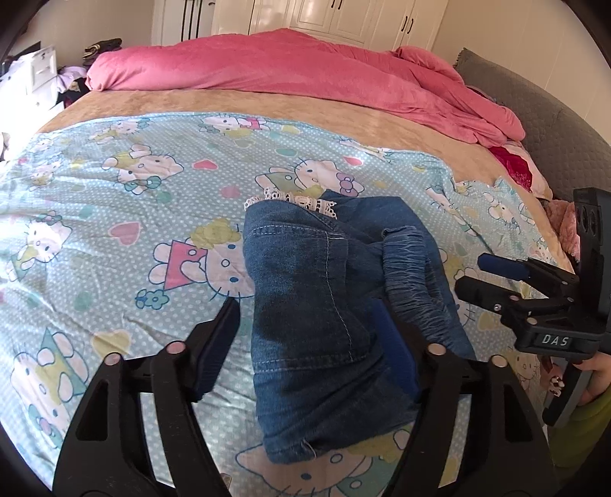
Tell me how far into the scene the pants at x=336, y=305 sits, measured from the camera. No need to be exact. Approx. 0.13m
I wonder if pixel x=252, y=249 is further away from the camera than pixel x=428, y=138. No
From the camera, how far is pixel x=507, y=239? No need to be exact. Approx. 0.32m
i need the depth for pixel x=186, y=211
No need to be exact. Approx. 0.21m
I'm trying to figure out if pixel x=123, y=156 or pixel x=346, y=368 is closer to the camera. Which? Pixel x=346, y=368
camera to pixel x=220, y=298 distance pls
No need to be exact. Approx. 0.17m
